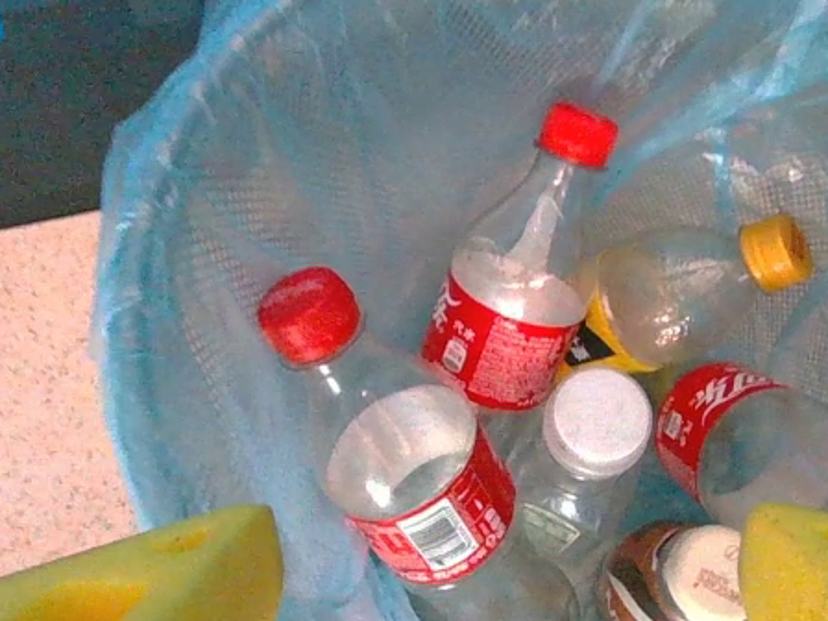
Q: How far am I from the red-capped bottle near (507, 304), measured at the fingertips?
(1) 0.10 m (2) 0.21 m
A: 2
